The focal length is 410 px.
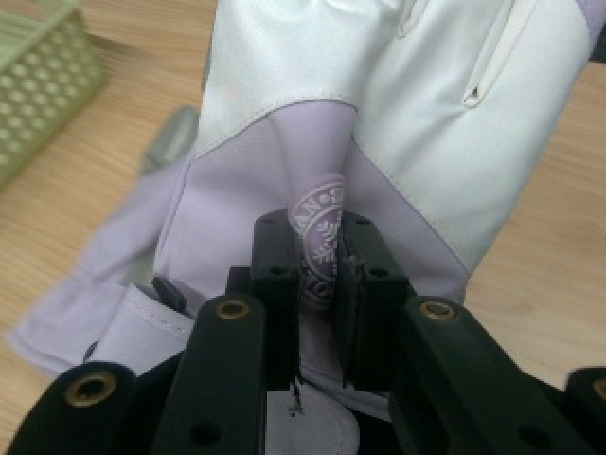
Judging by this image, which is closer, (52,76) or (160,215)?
(160,215)

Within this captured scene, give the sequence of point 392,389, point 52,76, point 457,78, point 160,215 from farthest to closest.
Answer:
point 52,76, point 160,215, point 457,78, point 392,389

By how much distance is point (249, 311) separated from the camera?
6.8 cm

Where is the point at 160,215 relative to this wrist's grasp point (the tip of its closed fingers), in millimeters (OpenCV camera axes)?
(-98, -15, 162)

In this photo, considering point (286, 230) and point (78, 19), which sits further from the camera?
point (78, 19)

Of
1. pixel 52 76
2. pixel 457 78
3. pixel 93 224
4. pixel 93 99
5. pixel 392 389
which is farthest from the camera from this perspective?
pixel 93 99

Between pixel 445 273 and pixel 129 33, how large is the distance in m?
0.468

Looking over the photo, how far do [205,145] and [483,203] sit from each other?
7.1 centimetres

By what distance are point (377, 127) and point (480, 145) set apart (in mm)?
26

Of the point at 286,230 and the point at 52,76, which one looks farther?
the point at 52,76

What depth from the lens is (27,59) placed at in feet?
1.039

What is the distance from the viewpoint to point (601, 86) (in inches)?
14.38

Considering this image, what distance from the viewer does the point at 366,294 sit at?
7.5cm

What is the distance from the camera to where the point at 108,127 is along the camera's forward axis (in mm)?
371

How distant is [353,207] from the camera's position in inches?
4.07

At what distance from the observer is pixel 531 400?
52 millimetres

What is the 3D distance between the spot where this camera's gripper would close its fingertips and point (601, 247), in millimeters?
264

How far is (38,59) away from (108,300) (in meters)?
0.222

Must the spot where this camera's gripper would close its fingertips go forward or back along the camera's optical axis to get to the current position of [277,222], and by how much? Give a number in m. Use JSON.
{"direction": "back", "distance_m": 0.019}

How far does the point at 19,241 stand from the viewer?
31.0 centimetres

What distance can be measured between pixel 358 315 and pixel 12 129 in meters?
0.370

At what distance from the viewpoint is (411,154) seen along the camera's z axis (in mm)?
101

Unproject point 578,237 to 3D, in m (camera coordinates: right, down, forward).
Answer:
(0.186, 0.007, 0.292)

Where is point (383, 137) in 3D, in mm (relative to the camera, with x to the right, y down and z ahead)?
(19, -21, 99)

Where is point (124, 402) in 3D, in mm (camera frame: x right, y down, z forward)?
(-23, 22, 50)

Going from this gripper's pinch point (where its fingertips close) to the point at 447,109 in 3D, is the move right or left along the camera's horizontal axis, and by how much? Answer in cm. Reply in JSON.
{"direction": "right", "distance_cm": 3.5}

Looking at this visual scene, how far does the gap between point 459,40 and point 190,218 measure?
7.9cm
